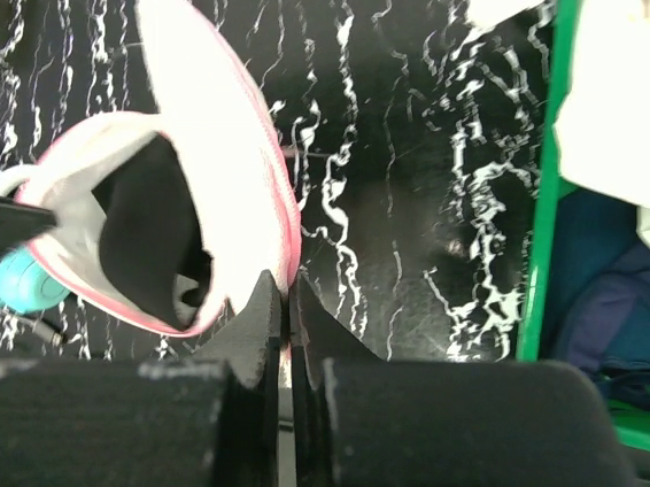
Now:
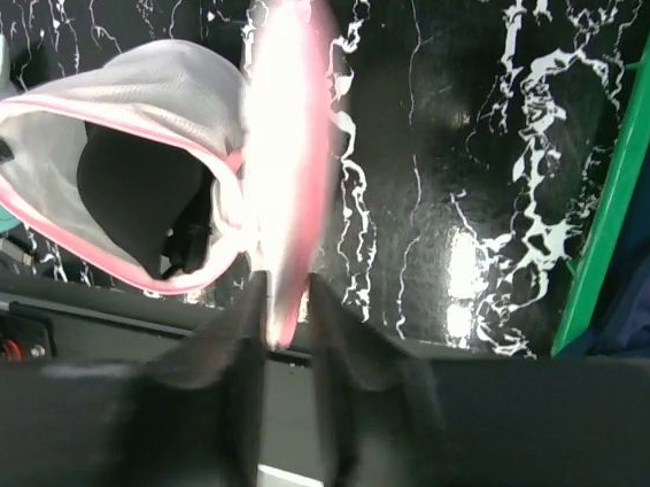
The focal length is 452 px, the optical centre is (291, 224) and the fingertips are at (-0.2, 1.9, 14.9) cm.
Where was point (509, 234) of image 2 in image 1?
[473, 303]
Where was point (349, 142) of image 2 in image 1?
[343, 232]
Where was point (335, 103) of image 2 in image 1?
[332, 202]
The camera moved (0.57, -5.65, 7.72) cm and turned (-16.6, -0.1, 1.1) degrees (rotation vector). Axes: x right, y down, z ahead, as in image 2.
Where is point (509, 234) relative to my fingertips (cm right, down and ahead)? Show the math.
Match in image 1: (473, 303)
Lens distortion: small
With the camera's turn undone = (473, 303) rotated by (16.6, 0.1, -1.1) degrees = (473, 168)
Disparity in y = 168 − 234 = -66 px
Pixels from centre = 168 − 224 = -56 px
Depth = (focal length × move down − pixels from centre × move ahead) ÷ disparity = (452 × (-5.65) − (-56) × 7.72) ÷ (-66) = (-2553.8 − (-432.32)) ÷ (-66) = -2121.48 ÷ (-66) = 32.1 cm
Right of the camera = (x − centre x) × depth ÷ focal length = (509 − 291) × 32.1 ÷ 452 = 15.5 cm
Down from the camera = (y − centre y) × depth ÷ focal length = (234 − 224) × 32.1 ÷ 452 = 0.7 cm
From the fingertips = (right, down, depth) − fingertips = (15.5, 0.7, 32.1) − (-0.2, 1.9, 14.9) = (15.7, -1.2, 17.2) cm
Is that point where the fingertips would close? no
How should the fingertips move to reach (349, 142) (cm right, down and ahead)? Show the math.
Match in image 1: (343, 232)
Lens distortion: small
With the camera's turn undone = (343, 232) rotated by (16.6, 0.1, -1.1) degrees = (345, 97)
Disparity in y = 97 − 142 = -45 px
Pixels from centre = 97 − 224 = -127 px
Depth = (focal length × move down − pixels from centre × move ahead) ÷ disparity = (452 × (-5.65) − (-127) × 7.72) ÷ (-45) = (-2553.8 − (-980.44)) ÷ (-45) = -1573.36 ÷ (-45) = 35.0 cm
Right of the camera = (x − centre x) × depth ÷ focal length = (349 − 291) × 35.0 ÷ 452 = 4.5 cm
Down from the camera = (y − centre y) × depth ÷ focal length = (142 − 224) × 35.0 ÷ 452 = -6.3 cm
From the fingertips = (right, down, depth) − fingertips = (4.5, -6.3, 35.0) − (-0.2, 1.9, 14.9) = (4.7, -8.2, 20.1) cm
Is that point where the fingertips would close? no
